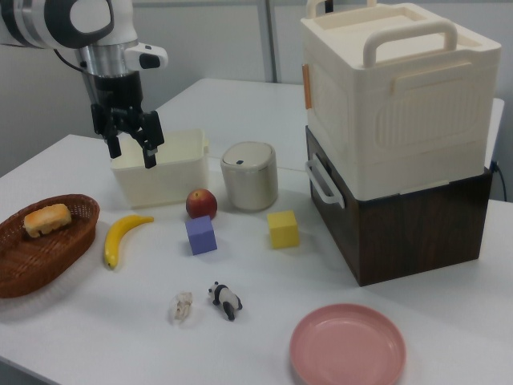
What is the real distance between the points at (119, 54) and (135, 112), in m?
0.099
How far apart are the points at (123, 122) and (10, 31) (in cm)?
21.3
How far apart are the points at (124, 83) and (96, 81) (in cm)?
4.7
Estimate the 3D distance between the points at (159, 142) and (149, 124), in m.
0.038
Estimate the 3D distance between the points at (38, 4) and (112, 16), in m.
0.114
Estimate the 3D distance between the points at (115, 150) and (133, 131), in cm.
9.8
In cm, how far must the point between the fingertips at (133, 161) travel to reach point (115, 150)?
4.6
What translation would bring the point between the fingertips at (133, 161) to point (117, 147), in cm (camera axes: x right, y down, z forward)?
-3.4, -2.8, 1.7
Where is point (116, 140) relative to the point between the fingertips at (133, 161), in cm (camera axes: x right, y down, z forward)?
-3.4, -3.9, 1.2
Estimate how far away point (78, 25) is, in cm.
67.1
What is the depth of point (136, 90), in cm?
81.3
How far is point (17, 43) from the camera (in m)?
0.722
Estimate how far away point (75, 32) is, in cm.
67.1
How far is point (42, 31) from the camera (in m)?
0.664
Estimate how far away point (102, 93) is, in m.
0.799
